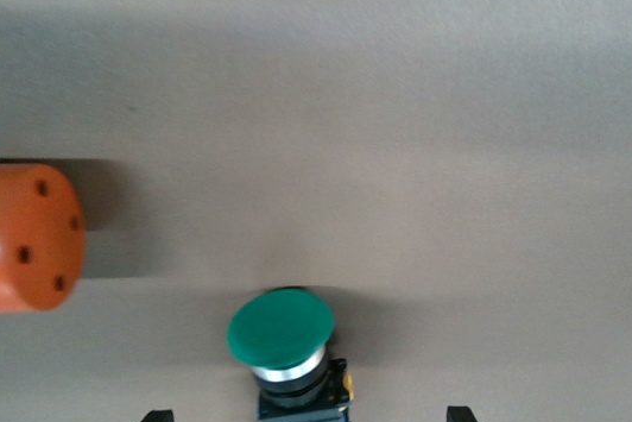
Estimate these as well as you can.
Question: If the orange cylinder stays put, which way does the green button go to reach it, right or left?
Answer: left

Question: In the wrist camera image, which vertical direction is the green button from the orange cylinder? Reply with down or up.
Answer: down

